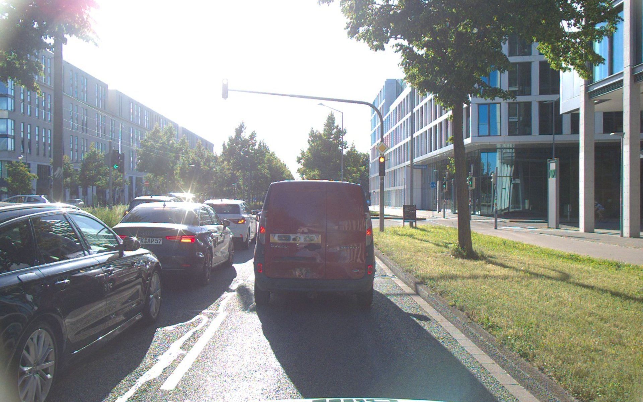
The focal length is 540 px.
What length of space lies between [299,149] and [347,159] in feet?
23.2

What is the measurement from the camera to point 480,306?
718 cm

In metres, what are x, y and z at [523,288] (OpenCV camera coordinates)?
(3.21, 1.42, 8.84)

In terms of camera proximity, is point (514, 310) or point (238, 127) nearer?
point (514, 310)

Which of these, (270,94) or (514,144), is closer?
(270,94)

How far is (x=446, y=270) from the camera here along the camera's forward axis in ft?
34.9

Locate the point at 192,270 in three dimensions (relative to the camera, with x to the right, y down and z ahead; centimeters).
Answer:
(-222, 114, 892)

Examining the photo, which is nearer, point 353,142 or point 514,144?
point 514,144

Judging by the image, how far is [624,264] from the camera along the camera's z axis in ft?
45.7

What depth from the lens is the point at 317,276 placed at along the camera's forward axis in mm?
7431

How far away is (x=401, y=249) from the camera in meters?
15.1

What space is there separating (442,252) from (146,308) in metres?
9.93

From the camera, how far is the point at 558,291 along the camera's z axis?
838 cm

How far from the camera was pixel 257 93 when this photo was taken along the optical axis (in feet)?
77.1

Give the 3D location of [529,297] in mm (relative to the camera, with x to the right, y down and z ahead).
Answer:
(2964, 1400, 7915)

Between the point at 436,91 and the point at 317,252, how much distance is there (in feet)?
25.2

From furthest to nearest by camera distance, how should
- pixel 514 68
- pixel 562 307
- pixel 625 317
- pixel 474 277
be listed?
pixel 514 68, pixel 474 277, pixel 562 307, pixel 625 317

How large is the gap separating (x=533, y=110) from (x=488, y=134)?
4.32m

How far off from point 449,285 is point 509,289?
3.02ft

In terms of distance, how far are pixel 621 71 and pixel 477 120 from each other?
23895mm

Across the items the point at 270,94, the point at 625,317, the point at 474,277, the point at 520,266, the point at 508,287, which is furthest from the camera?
the point at 270,94

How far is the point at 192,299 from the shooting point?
8257 millimetres

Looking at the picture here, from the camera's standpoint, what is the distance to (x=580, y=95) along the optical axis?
29498mm
